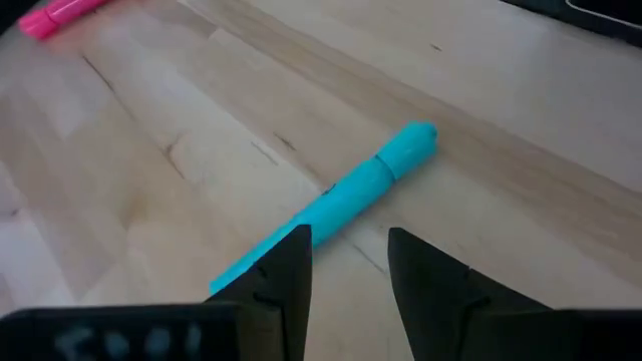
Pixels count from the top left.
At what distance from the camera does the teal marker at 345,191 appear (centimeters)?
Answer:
14.2 cm.
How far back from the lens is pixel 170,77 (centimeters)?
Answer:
22.3 cm.
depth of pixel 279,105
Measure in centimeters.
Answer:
18.9 cm.
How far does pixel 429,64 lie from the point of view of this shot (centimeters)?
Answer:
17.2 cm.
